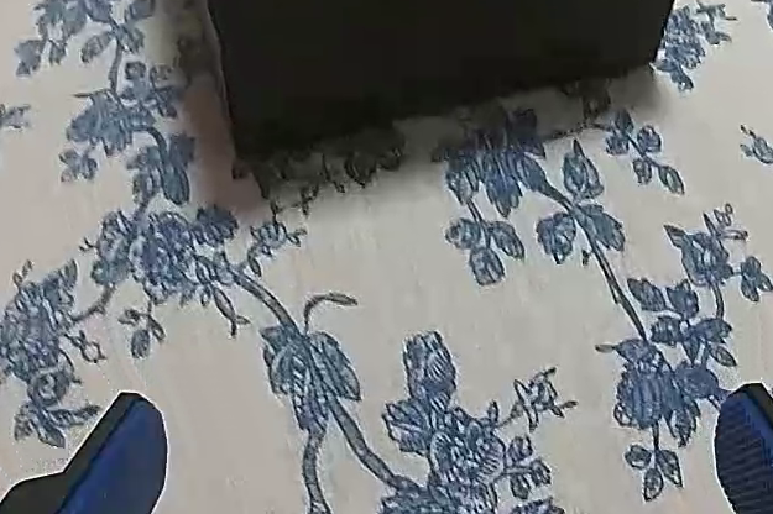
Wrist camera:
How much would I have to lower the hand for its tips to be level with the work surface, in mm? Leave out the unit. 20
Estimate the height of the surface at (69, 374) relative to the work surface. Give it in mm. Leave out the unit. 0
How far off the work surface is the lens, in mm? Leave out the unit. 141
